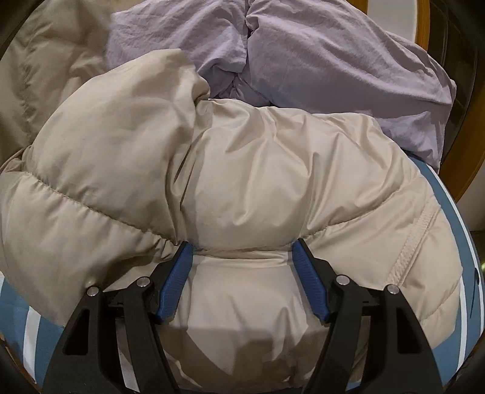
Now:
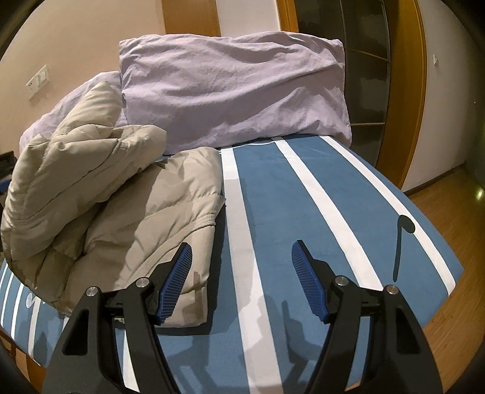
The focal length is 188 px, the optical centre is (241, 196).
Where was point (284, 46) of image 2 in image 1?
[424, 66]
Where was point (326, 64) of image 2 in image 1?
[447, 101]
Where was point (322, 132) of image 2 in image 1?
[428, 161]
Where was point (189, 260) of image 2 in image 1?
on the gripper
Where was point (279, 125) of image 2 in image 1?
[409, 139]
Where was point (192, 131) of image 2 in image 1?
[336, 102]
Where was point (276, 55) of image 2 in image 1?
[418, 70]
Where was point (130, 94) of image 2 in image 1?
[268, 22]
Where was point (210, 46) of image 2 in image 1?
[370, 25]
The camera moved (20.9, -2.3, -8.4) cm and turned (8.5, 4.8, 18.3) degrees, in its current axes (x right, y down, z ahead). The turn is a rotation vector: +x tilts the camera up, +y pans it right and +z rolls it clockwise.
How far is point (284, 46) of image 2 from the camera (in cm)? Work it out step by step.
Same point in image 1: (424, 66)
Lens distortion: too large to triangulate
Estimated depth ≈ 36.8 cm
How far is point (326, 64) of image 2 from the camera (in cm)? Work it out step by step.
Same point in image 1: (447, 101)
Lens distortion: too large to triangulate
Estimated depth ≈ 38.7 cm
